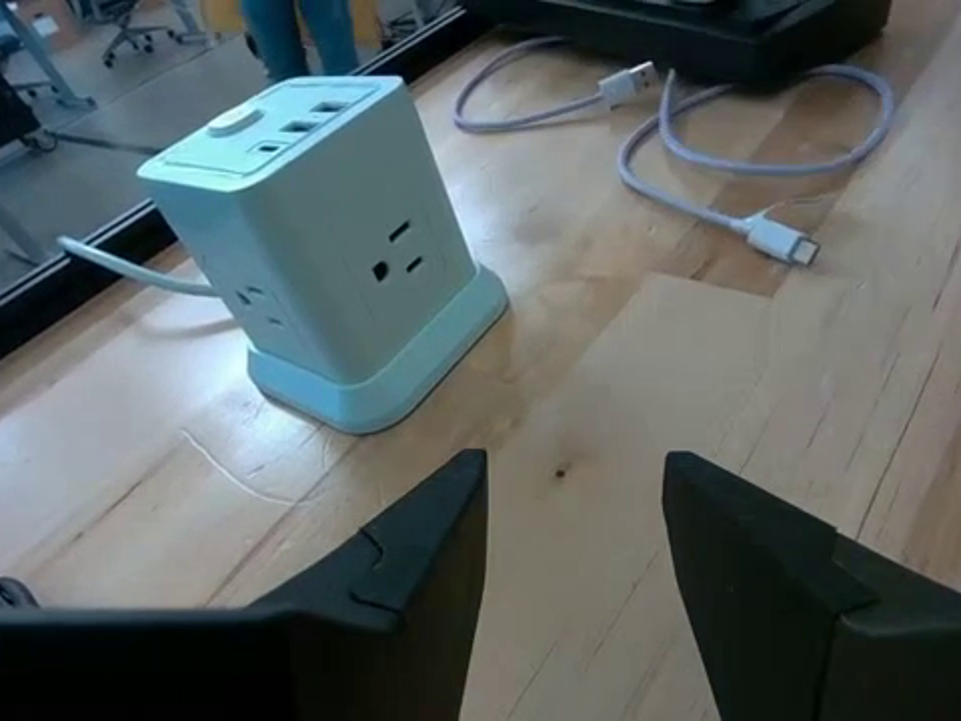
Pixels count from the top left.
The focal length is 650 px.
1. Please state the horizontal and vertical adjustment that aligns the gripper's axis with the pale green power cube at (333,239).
left: 0.063 metres, up: 0.026 metres
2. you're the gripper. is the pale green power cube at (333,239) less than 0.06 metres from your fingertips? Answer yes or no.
no
